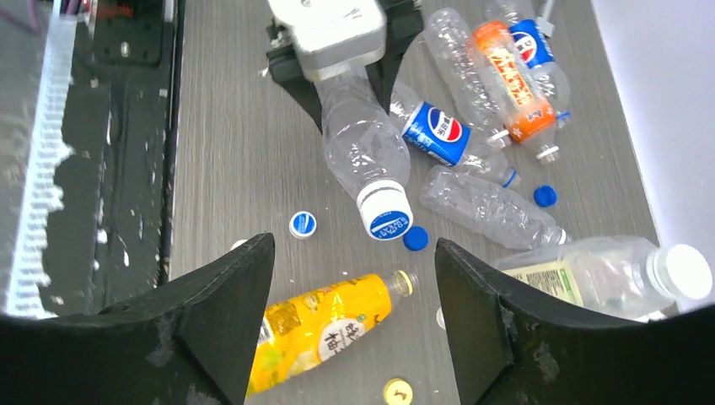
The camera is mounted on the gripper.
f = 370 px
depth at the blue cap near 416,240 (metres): 0.452
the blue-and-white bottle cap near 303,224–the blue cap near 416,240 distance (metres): 0.139
